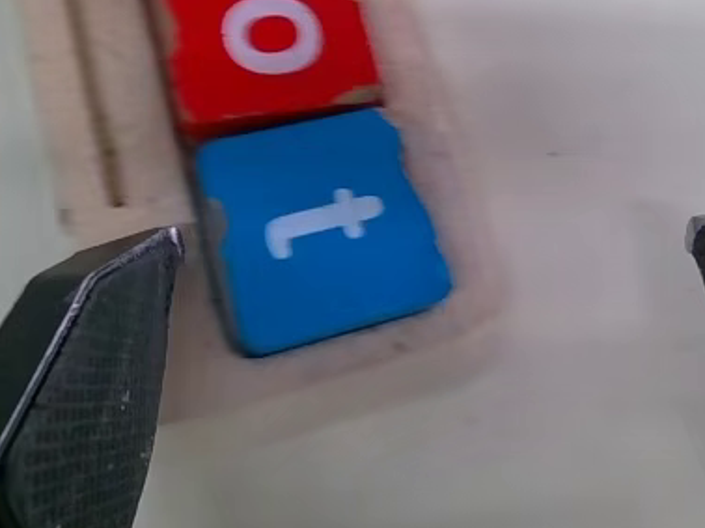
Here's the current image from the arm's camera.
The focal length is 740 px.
Pixel (x=521, y=291) lies at roughly 113 millimeters from the camera.
The vector from pixel (x=452, y=418) to pixel (x=304, y=336) has a length of 26 millimeters.
Measured from the camera, the closer of pixel (x=457, y=13) and pixel (x=304, y=336) is pixel (x=304, y=336).
